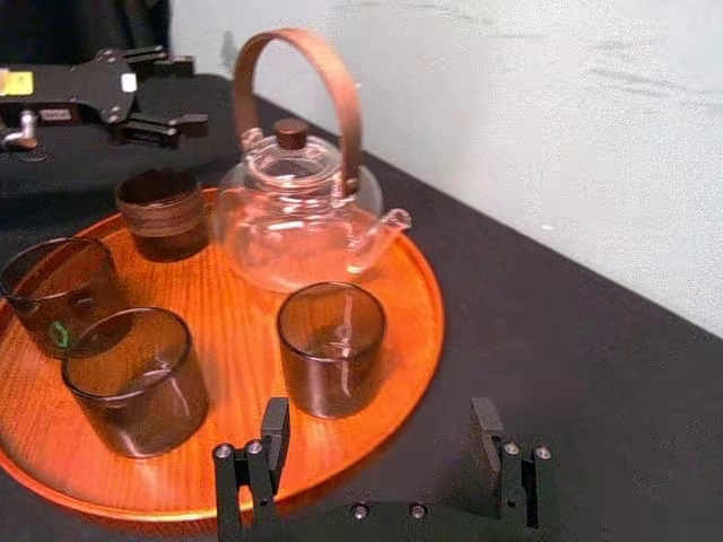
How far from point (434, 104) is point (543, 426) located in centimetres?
35.3

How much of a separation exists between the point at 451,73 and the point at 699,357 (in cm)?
34.0

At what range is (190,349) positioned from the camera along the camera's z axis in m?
0.244

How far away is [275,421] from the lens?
0.164 m

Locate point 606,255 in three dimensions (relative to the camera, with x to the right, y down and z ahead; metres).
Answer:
(0.223, -0.020, 0.408)

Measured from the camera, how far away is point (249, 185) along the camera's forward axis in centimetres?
34.4

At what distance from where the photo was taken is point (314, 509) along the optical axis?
240mm

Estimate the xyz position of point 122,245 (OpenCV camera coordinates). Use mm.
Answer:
(-224, -30, 410)

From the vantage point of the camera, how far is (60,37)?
2.837 ft

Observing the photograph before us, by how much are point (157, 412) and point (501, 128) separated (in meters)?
0.386

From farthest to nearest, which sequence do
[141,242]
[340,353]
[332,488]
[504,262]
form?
[504,262], [141,242], [340,353], [332,488]

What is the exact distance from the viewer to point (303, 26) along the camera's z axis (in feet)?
1.980

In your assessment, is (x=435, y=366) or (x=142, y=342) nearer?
(x=142, y=342)

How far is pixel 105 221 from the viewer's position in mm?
413

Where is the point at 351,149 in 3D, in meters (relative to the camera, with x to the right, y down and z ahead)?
(-0.008, -0.087, 0.301)

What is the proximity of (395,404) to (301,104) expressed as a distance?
534 millimetres

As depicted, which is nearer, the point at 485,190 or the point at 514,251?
the point at 514,251

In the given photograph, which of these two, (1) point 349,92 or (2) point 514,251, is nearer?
(1) point 349,92

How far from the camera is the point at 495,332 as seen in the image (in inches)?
13.64

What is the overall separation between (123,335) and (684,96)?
0.414 meters

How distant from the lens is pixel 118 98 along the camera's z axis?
35.1cm

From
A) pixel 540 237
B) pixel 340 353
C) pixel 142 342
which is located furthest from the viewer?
pixel 540 237

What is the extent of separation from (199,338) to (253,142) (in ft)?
0.536
